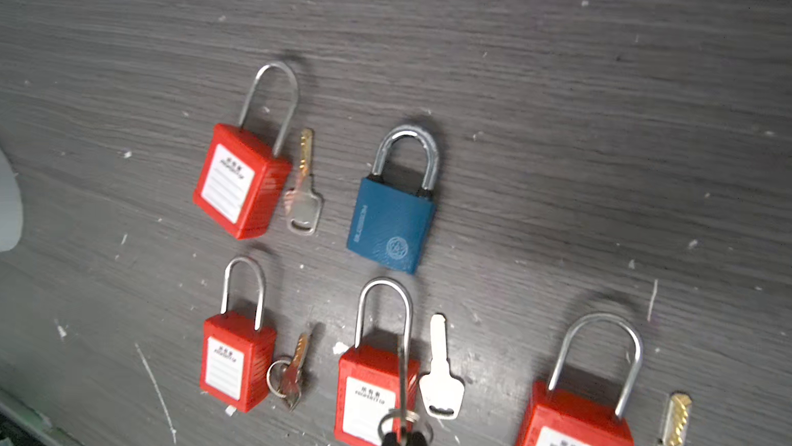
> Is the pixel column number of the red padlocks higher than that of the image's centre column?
Yes
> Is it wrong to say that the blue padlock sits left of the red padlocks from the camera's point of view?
No
